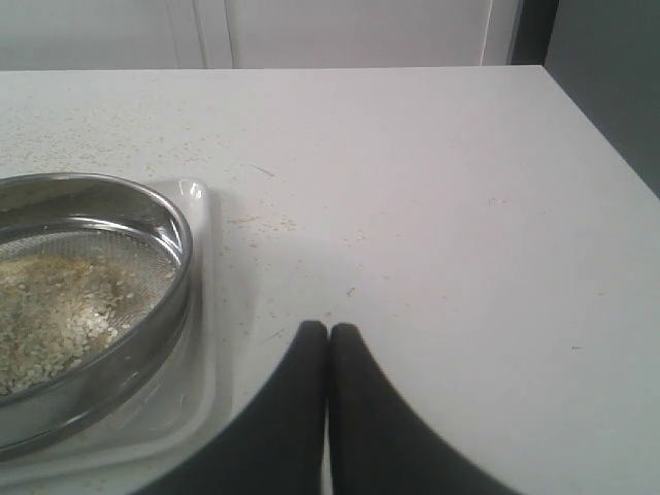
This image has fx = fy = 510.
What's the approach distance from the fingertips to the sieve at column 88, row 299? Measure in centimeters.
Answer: Around 21.1 centimeters
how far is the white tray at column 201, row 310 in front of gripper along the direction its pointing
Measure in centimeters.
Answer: Around 20.1 centimeters
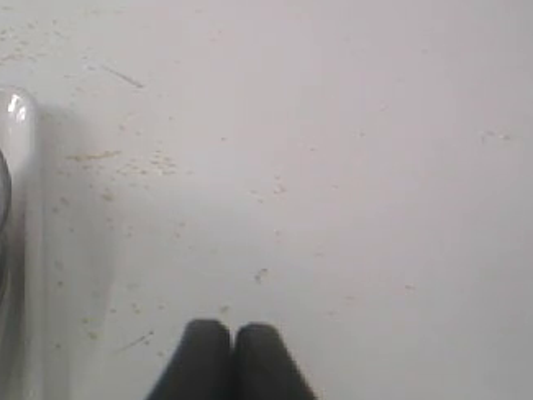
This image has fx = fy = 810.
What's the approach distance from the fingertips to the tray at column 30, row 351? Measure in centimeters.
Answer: Around 17.6 centimeters
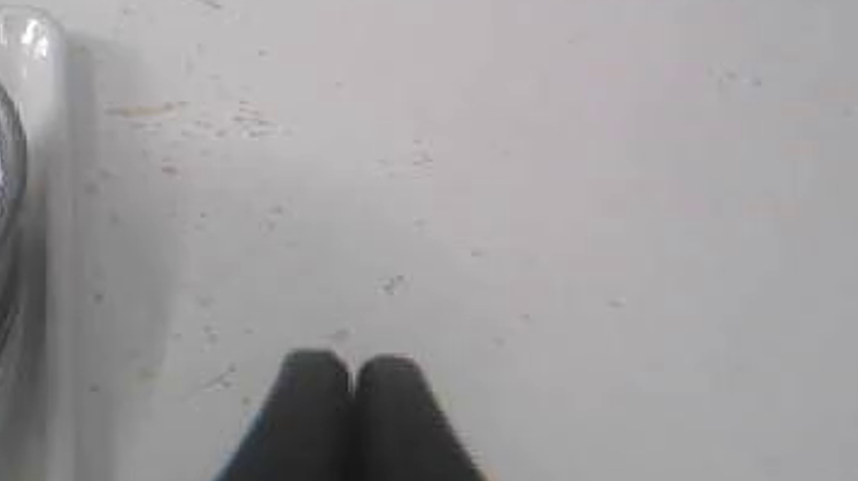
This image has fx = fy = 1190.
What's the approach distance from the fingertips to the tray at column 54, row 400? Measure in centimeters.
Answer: Around 17.5 centimeters
